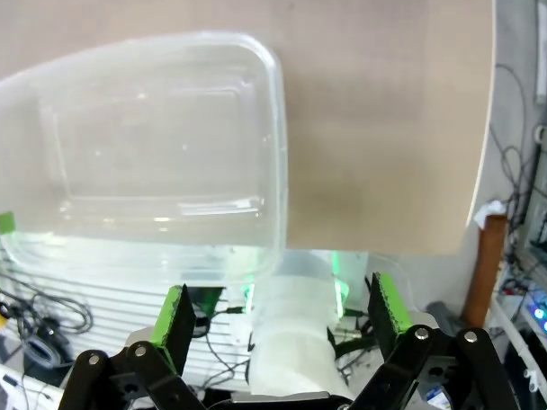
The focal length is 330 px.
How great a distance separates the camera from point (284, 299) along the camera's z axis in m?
0.442

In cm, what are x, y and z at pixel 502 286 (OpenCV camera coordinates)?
(118.4, 41.1, 136.1)

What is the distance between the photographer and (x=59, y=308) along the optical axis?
2.098 feet

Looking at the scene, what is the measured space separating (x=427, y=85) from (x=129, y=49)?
312 mm

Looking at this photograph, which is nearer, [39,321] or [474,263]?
[39,321]

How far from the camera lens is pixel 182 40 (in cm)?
29.2

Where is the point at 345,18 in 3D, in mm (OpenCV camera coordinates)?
(69, -180, 276)

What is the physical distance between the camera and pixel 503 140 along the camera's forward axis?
1090 mm

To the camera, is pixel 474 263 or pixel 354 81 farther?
pixel 474 263

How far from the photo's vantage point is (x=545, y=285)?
100.7 centimetres

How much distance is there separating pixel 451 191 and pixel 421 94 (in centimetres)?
11.6

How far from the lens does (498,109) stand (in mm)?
1043

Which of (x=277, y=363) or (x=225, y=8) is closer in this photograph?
(x=225, y=8)

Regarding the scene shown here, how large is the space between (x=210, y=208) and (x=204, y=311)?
0.778 feet

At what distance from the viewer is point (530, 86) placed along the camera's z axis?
3.228ft

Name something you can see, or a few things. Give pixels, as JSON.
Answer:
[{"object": "wide tub", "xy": [269, 152]}]

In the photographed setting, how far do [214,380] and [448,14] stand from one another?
806mm

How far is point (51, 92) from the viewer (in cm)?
31.4
